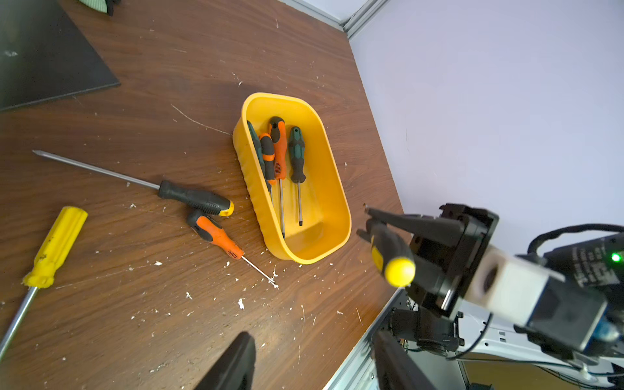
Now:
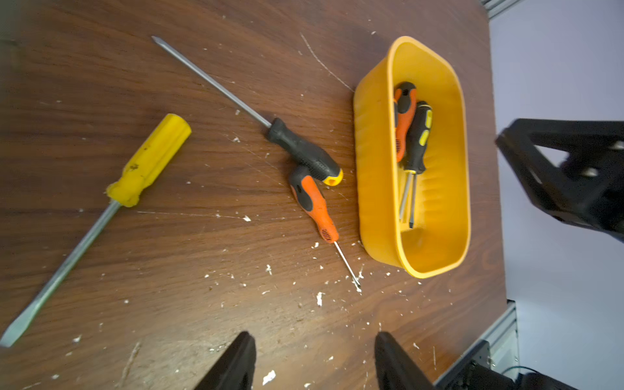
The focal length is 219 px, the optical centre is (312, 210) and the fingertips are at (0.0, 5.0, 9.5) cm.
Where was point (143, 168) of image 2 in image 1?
[51, 255]
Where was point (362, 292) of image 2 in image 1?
[279, 286]
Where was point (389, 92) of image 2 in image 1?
[249, 138]
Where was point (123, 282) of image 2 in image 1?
[57, 345]
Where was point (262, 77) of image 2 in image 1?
[144, 149]
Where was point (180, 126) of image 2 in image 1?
[77, 213]
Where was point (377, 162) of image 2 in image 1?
[258, 189]
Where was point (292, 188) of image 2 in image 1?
[192, 228]
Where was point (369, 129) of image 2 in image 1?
[247, 165]
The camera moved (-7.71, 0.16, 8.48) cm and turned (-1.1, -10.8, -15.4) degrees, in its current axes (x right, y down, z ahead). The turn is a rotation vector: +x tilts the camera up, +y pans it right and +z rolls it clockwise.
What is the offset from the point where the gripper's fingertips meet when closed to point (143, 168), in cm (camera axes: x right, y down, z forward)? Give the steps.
Match in image 1: (51, 255)
Lens distortion: small, but non-square pixels can throw off triangulation
Depth by eye ~ 14.6 cm
Right of the camera ~ -11.3 cm
Down from the camera ~ -2.6 cm
Offset = (right, down, depth) - fingertips = (-11.3, -2.6, 14.6) - (0.0, 5.0, 9.5) = (-11.3, -7.6, 5.1) cm
If I closed now, would that point be between the fingertips? no
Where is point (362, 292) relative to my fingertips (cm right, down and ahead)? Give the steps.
Match in image 1: (279, 286)
Lens distortion: small
Without the rotation = (279, 286) rotated by (1.1, 10.8, 15.4) degrees = (302, 274)
Parallax in x = 302 - 362 = -60 px
Pixels from centre = 302 - 312 = -10 px
Depth = (focal length * move right - pixels from centre * move ahead) / parallax = (219 * (-7.71) - (-10) * 8.48) / (-60) = (-1688.49 - (-84.8)) / (-60) = -1603.69 / (-60) = 26.7 cm
Right of the camera ~ 6.1 cm
Down from the camera ~ 9.3 cm
Offset = (right, down, depth) - fingertips = (6.1, 9.3, 26.7) - (0.0, 5.0, 9.5) = (6.1, 4.3, 17.2) cm
If I closed now, would that point be between the fingertips? no
